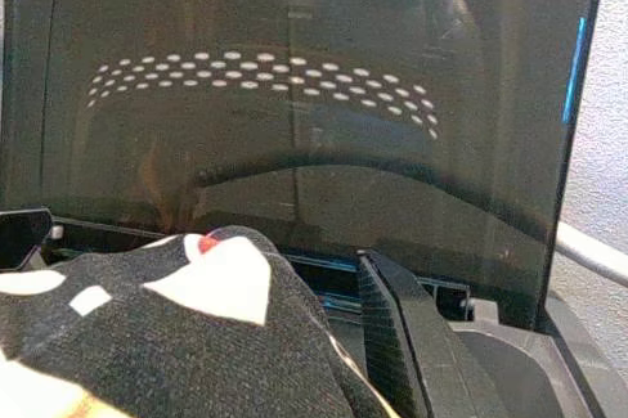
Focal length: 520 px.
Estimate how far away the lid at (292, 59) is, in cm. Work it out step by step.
True size ≈ 42.7 cm
Opposite edges: (8, 7), (575, 112)
Size in the image = √((575 − 8)² + (112 − 7)²) = 577 px
Distance from the camera = focal length × true size / size in the image = 520 × 42.7 / 577 = 38.5 cm
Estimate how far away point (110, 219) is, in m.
0.432
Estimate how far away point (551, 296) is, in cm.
32.4
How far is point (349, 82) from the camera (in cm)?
35.2
